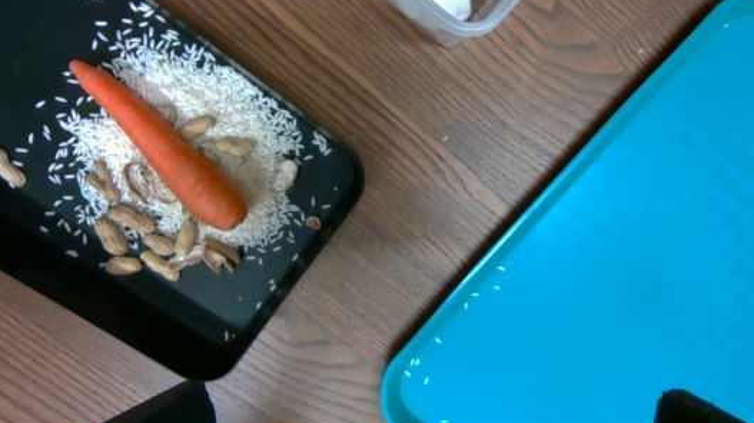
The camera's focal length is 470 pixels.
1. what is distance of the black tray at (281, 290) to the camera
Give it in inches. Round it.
Approx. 13 inches.
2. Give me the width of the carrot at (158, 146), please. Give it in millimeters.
Approx. 25 millimeters.
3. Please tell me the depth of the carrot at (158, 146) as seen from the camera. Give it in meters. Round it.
Approx. 0.28 meters.
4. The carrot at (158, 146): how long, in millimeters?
Approx. 140 millimeters.
